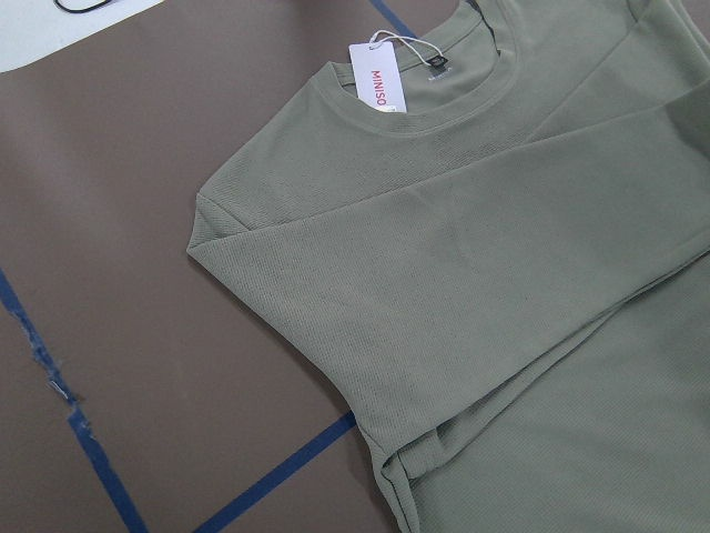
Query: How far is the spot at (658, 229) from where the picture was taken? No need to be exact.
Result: approx. 42cm
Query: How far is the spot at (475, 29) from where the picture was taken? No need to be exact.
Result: approx. 49cm
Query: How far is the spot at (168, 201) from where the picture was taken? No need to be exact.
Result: approx. 40cm
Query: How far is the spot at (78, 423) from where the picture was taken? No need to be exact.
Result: approx. 34cm
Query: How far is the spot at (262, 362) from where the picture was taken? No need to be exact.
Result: approx. 36cm
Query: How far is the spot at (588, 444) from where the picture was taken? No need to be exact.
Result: approx. 36cm
